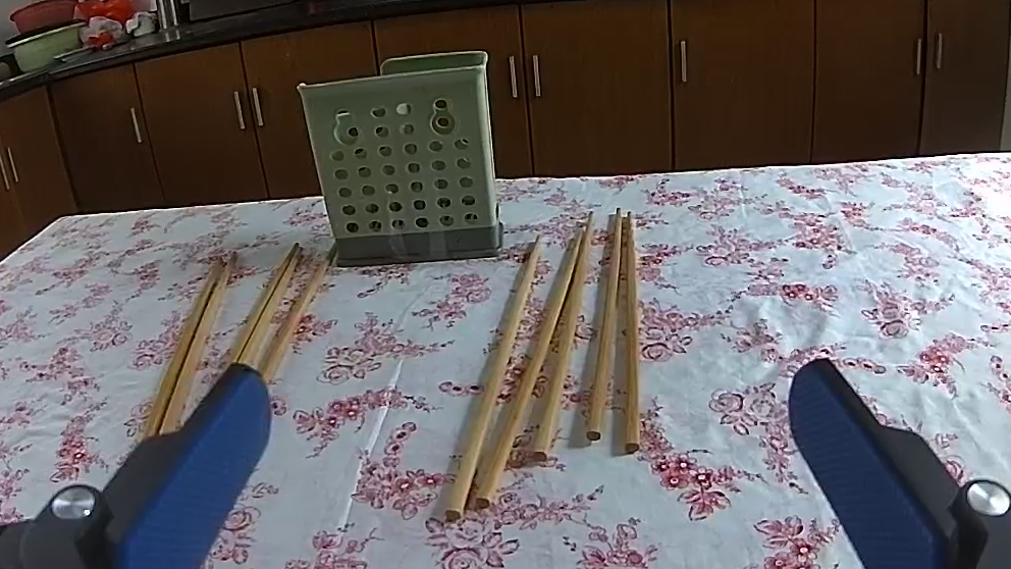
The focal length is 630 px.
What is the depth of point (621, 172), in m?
1.632
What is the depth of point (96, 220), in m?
0.583
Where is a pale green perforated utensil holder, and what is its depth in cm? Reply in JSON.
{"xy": [408, 172], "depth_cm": 42.8}
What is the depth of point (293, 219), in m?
0.535
